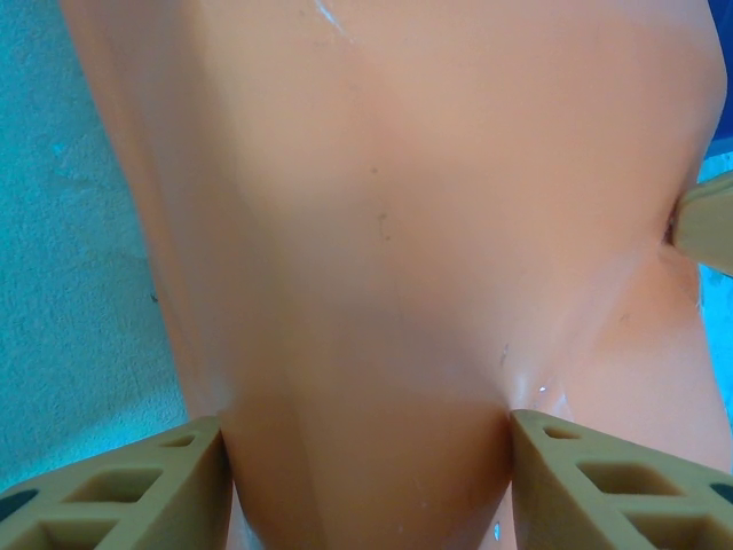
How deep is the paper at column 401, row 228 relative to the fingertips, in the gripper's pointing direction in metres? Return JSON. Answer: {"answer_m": 0.010}
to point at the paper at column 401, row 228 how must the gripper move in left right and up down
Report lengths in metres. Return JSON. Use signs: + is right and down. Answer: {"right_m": 0.007, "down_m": -0.042}
